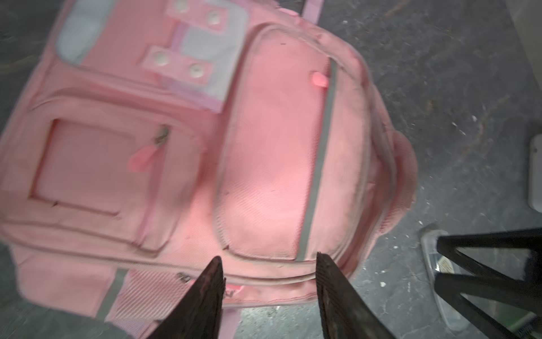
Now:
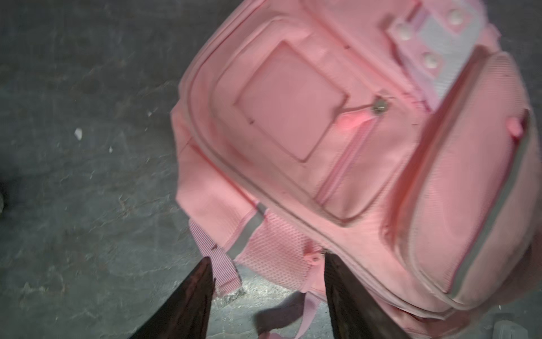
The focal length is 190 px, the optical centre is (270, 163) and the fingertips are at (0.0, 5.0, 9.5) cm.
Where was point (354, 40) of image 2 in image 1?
[120, 87]
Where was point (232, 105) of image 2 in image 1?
[28, 199]
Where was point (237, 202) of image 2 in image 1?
[94, 269]
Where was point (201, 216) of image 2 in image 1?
[58, 299]
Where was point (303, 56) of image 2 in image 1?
[80, 123]
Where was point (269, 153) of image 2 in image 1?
[79, 222]
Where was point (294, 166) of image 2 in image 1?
[109, 222]
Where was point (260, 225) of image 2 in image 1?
[127, 277]
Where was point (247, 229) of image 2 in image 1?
[114, 288]
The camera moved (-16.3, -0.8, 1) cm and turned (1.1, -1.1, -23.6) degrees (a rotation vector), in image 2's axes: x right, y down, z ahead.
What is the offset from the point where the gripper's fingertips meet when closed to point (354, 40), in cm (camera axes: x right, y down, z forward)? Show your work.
Same point in image 1: (120, 87)
Lens distortion: small
Corrected for the turn = (120, 87) rotated by (-1.1, 1.1, 23.6) degrees = (168, 40)
Shift in x = 168 - 354 = -186 px
Pixels from centre = 168 - 270 = -102 px
Depth = (focal length * move right - pixels from centre * move ahead) / shift = (190 * (-16.3) - (-102) * 1) / (-186) = (-3097 - (-102)) / (-186) = -2995 / (-186) = 16.1 cm
Right of the camera ≈ 7.2 cm
Down from the camera ≈ -9.7 cm
From the fingertips = (right, down, depth) - fingertips = (7.2, -9.7, 16.1) - (0.0, 5.0, 9.5) = (7.2, -14.7, 6.6) cm
Is that point where the fingertips would close? no
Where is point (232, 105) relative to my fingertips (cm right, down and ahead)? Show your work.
Same point in image 1: (28, 199)
Lens distortion: small
Corrected for the turn = (28, 199) rotated by (-1.1, 1.1, 23.6) degrees = (42, 105)
Shift in x = 42 - 232 = -190 px
Pixels from centre = 42 - 270 = -228 px
Depth = (focal length * move right - pixels from centre * move ahead) / shift = (190 * (-16.3) - (-228) * 1) / (-190) = (-3097 - (-228)) / (-190) = -2869 / (-190) = 15.1 cm
Right of the camera ≈ -3.0 cm
Down from the camera ≈ -4.3 cm
From the fingertips = (right, down, depth) - fingertips = (-3.0, -4.3, 15.1) - (0.0, 5.0, 9.5) = (-3.0, -9.3, 5.6) cm
Is that point where the fingertips would close? no
